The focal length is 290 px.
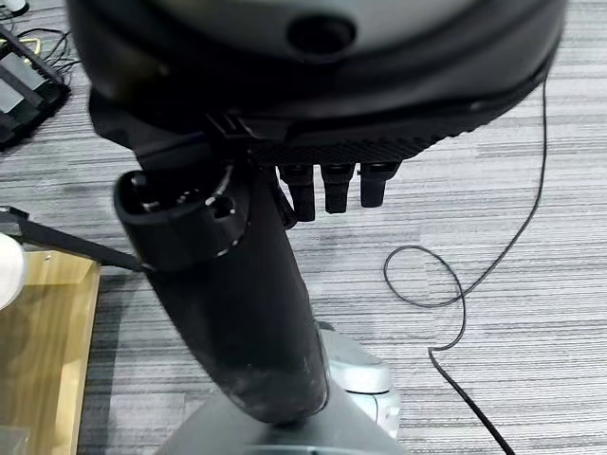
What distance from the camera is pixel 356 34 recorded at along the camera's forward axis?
0.135ft

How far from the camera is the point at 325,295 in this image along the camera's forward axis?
0.519m

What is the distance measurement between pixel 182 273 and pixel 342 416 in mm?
77

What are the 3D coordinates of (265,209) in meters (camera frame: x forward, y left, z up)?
(0.073, 0.009, 0.007)

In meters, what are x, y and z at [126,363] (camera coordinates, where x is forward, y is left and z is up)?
(0.520, 0.314, -0.228)

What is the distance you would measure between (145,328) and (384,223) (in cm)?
48.8

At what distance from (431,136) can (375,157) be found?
0.051 feet

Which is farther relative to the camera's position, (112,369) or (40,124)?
(40,124)

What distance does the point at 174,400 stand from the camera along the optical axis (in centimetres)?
49.7

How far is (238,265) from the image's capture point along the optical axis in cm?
7.1

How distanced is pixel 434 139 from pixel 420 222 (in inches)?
20.24

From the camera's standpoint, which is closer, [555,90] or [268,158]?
[268,158]

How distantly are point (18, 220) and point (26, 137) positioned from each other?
19.08 inches

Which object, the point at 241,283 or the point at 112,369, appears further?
the point at 112,369

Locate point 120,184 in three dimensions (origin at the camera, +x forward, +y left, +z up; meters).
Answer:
(0.070, 0.044, 0.013)

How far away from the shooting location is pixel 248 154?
66 mm

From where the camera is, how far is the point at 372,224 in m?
0.549

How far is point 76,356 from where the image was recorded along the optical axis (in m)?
0.434

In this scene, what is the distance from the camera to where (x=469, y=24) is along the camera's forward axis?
4.1cm

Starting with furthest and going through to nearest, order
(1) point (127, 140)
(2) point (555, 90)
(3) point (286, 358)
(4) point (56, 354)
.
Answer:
(2) point (555, 90), (4) point (56, 354), (3) point (286, 358), (1) point (127, 140)

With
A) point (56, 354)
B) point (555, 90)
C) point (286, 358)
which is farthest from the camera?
point (555, 90)

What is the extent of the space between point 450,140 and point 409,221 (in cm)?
19.4

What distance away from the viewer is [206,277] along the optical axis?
0.228 feet
